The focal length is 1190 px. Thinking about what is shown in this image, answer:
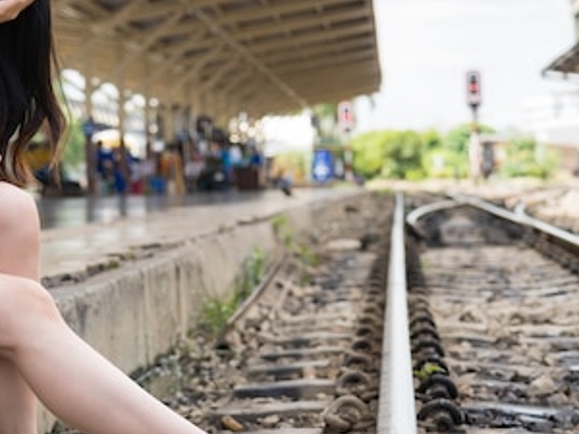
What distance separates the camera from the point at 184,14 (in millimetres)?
23150

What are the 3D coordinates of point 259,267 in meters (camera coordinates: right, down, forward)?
(-0.23, 0.39, 9.27)

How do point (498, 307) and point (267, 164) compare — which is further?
point (267, 164)

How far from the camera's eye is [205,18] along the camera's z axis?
78.6ft

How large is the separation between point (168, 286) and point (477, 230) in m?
10.4

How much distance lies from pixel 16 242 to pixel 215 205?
13029 mm

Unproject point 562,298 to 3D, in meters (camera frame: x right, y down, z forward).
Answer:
(1.72, 0.51, 7.55)

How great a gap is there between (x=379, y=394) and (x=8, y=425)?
1.41 metres

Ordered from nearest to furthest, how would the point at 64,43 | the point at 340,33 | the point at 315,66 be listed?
the point at 64,43
the point at 340,33
the point at 315,66

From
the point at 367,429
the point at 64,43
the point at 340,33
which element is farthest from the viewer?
the point at 340,33

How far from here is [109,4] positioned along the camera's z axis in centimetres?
2225

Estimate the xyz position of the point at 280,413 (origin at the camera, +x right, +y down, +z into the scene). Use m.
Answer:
(-0.03, 0.65, 3.97)

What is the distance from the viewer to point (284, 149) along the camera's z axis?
72721 mm

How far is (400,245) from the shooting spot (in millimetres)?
10221

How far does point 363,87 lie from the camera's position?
47.8m

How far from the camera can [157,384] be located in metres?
4.93

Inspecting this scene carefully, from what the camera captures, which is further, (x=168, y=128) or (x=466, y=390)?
(x=168, y=128)

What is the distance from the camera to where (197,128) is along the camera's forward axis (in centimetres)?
3100

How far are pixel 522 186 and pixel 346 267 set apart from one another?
26.8 metres

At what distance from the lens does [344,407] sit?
358 cm

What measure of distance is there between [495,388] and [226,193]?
71.6ft

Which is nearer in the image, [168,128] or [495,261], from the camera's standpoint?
[495,261]

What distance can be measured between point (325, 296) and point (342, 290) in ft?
1.03
